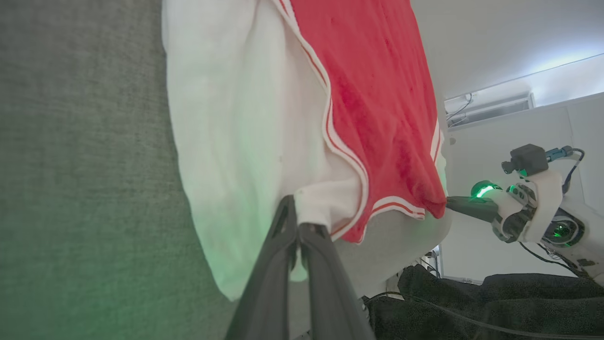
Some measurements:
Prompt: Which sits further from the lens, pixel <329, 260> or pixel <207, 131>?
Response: pixel <207, 131>

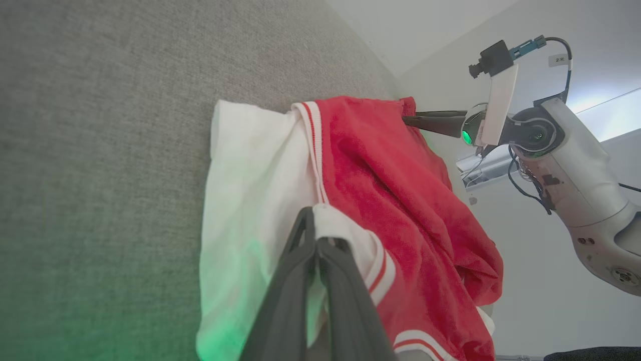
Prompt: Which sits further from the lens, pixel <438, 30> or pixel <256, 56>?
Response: pixel <438, 30>

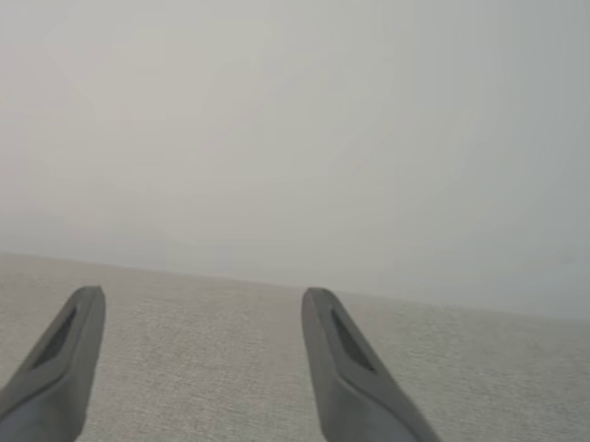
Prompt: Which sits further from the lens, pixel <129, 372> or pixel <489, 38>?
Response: pixel <489, 38>

